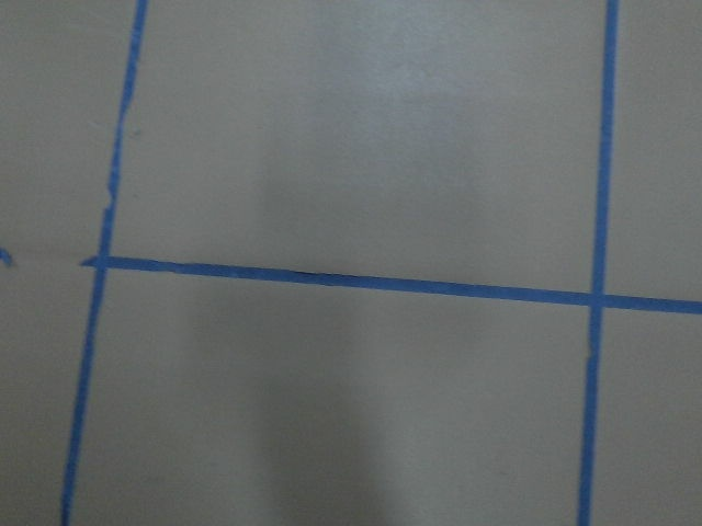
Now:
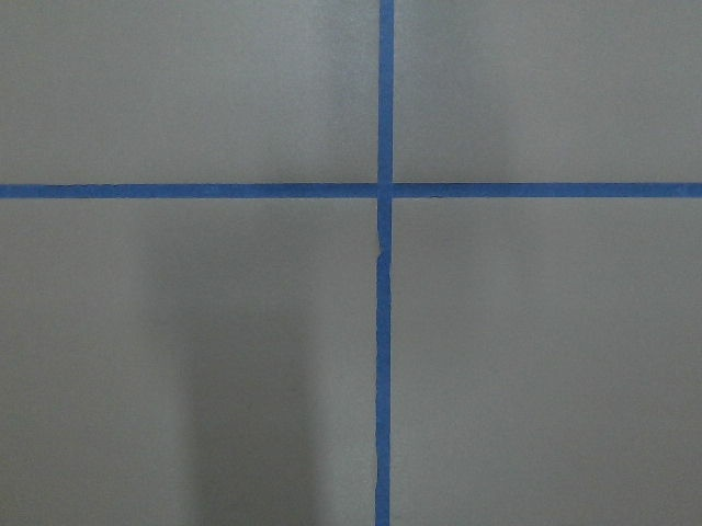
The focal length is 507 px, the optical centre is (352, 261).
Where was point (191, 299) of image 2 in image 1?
[416, 382]
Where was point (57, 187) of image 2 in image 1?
[304, 273]
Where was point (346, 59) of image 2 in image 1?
[566, 184]
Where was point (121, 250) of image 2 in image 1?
[356, 333]
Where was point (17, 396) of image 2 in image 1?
[250, 456]
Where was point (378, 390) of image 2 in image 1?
[582, 480]
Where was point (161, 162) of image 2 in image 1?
[398, 259]
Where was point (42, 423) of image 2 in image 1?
[271, 484]
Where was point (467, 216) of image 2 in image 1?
[669, 329]
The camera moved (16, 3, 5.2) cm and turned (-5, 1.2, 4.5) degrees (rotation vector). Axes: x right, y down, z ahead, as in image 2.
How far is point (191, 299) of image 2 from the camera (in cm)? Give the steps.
In image 1: (416, 382)
Lens distortion: small
With the camera's turn undone = (416, 382) rotated by (5, -1.2, -4.5) degrees = (412, 331)
Disparity in x = 412 - 191 = 221 px
Pixels from centre = 412 - 352 = 60 px
Depth = (focal length × move right - pixels from centre × move ahead) / disparity = (507 × 16 - 60 × 5.2) / 221 = (8112 - 312) / 221 = 7800 / 221 = 35.3 cm
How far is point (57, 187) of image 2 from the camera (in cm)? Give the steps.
In image 1: (304, 273)
Lens distortion: small
With the camera's turn undone = (304, 273) rotated by (5, -1.2, -4.5) degrees = (293, 233)
Disparity in x = 293 - 57 = 236 px
Pixels from centre = 293 - 352 = -59 px
Depth = (focal length × move right - pixels from centre × move ahead) / disparity = (507 × 16 - (-59) × 5.2) / 236 = (8112 - (-306.8)) / 236 = 8418.8 / 236 = 35.7 cm
